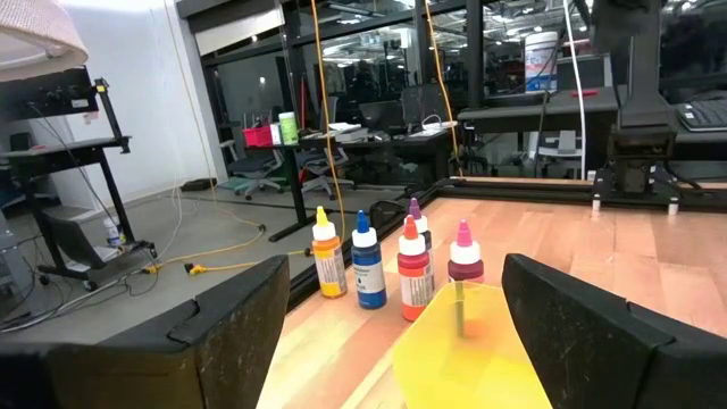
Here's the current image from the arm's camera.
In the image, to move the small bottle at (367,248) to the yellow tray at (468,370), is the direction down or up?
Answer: Down.
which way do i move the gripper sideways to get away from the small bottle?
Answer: Right.
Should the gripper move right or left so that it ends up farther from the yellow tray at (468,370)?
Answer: Left.
